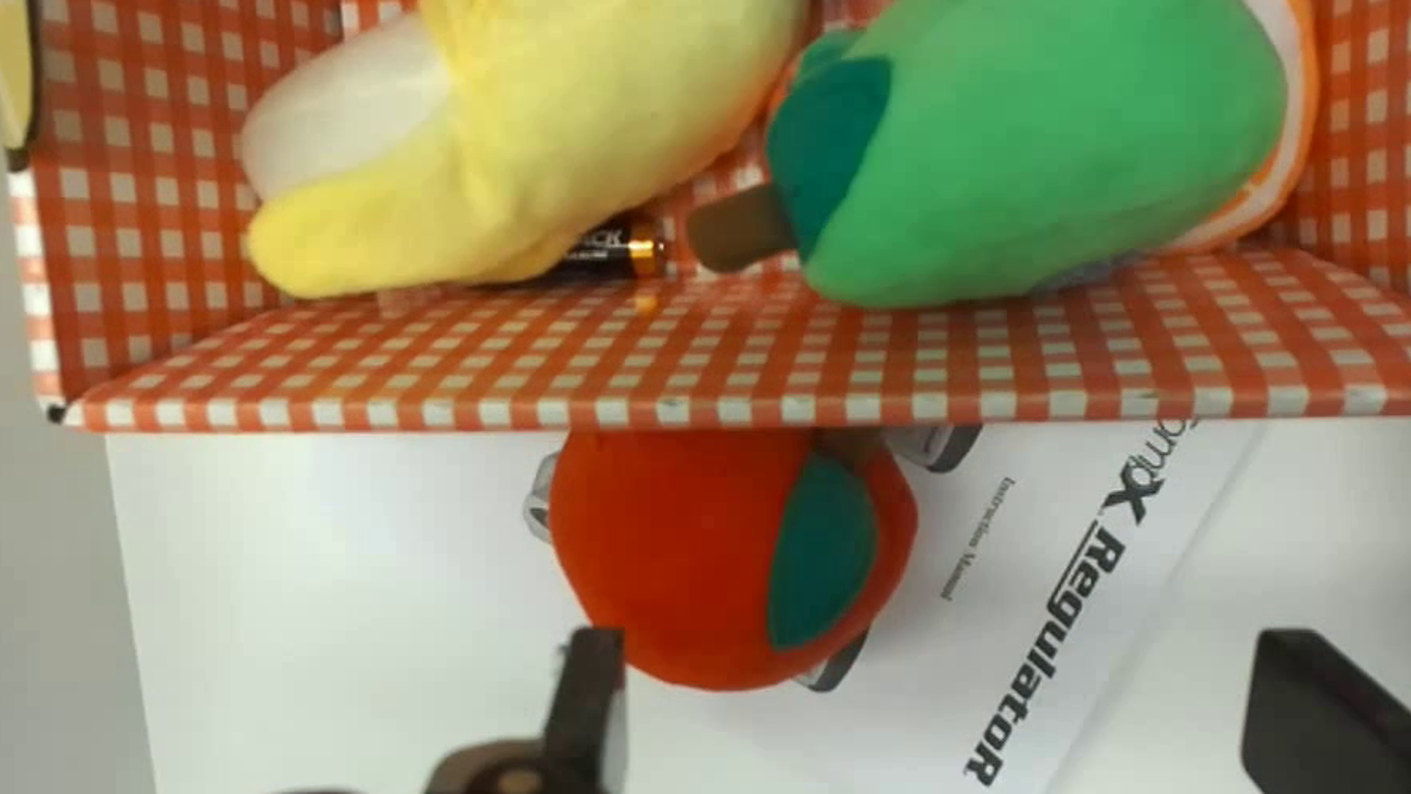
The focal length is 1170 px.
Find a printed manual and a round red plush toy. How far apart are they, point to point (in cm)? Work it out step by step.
Printed manual: pixel (1053, 642), depth ≈ 29.5 cm
Round red plush toy: pixel (703, 564), depth ≈ 23.0 cm
Gap in the image plane ≈ 9.1 cm
Depth gap = 29.5 − 23.0 = 6.5 cm
Total distance = √(gap in the image plane² + depth gap²) = √(9.1² + 6.5²) = 11.2 cm
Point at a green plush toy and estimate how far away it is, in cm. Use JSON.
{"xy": [1053, 120], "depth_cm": 17.0}
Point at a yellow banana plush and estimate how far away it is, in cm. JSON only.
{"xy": [605, 86], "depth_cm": 22.7}
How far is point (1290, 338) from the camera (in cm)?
19.0
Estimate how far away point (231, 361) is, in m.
0.226
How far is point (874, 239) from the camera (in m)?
0.185
